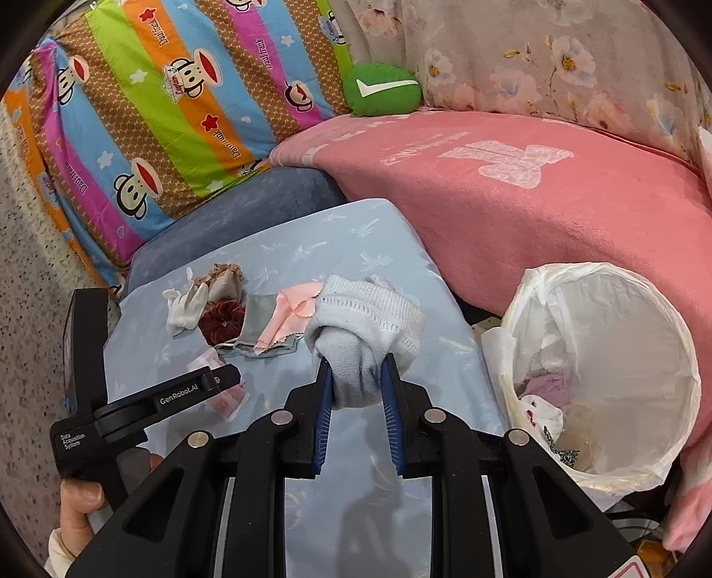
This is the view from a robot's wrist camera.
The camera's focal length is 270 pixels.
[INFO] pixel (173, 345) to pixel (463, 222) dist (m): 0.492
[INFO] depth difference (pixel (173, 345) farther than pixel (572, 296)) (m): 0.087
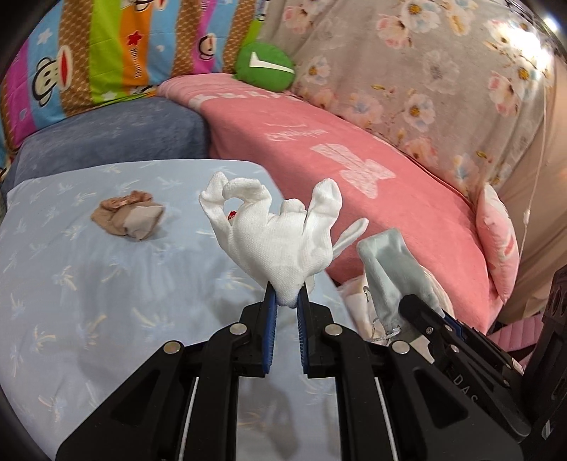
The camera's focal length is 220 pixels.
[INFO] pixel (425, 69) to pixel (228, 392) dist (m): 1.117
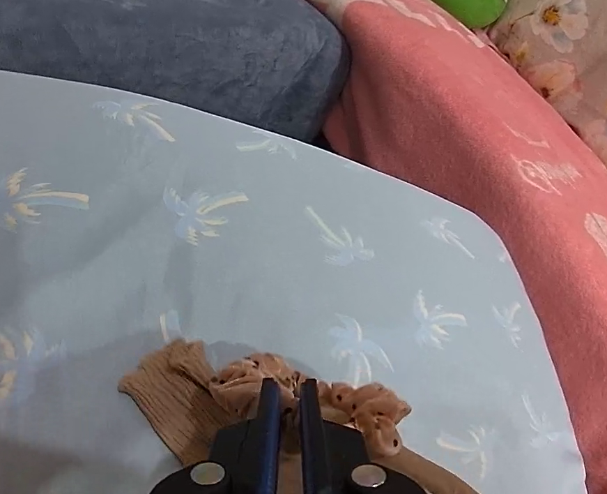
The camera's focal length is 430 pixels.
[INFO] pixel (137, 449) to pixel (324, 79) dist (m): 0.564
